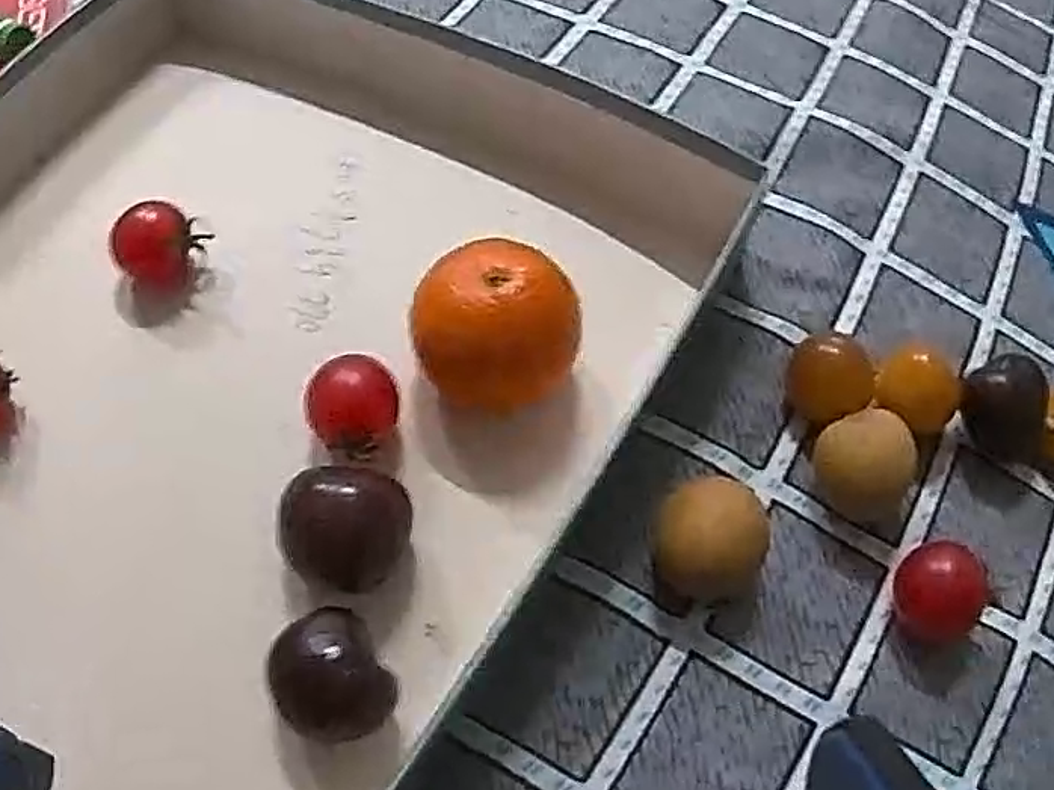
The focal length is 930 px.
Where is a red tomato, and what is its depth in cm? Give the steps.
Pixel: (349, 398)
Edges: (318, 437), (386, 369)
Size in the image = sqrt((386 - 318)^2 + (437 - 369)^2) = 96 px
Physical size: about 2.1 cm
Depth = focal length * physical size / size in the image = 930 * 2.1 / 96 = 20.3 cm
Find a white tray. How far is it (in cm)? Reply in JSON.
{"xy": [123, 589], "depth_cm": 20.8}
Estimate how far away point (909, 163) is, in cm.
25.2
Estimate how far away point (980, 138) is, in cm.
25.7
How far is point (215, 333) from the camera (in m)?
0.235
